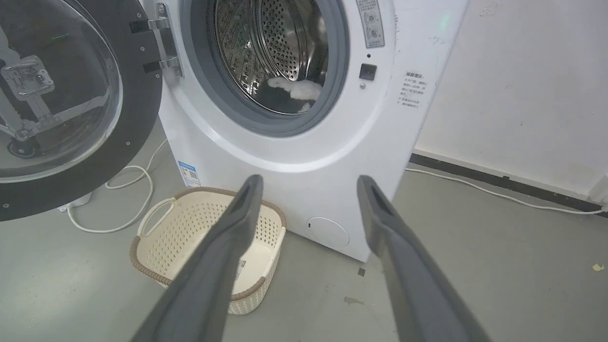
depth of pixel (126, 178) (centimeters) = 84.3
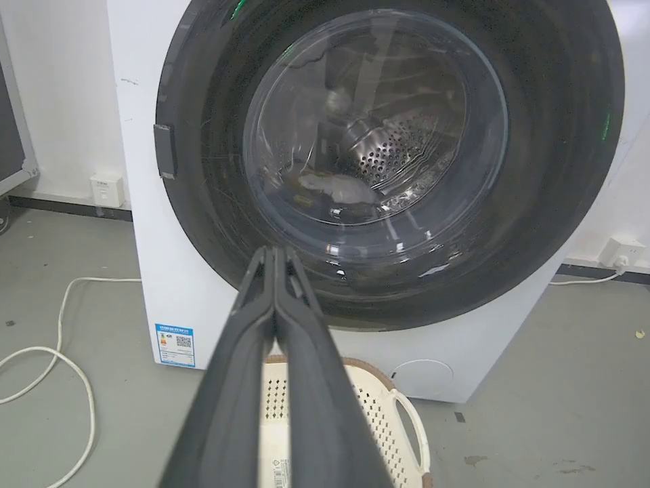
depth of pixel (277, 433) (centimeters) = 56.2
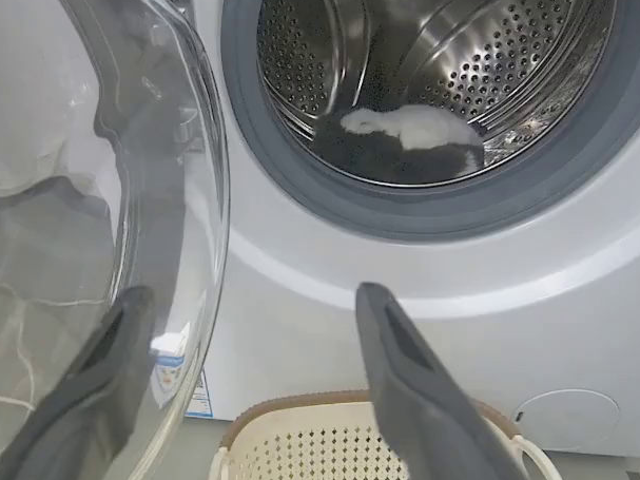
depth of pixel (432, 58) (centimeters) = 75.1
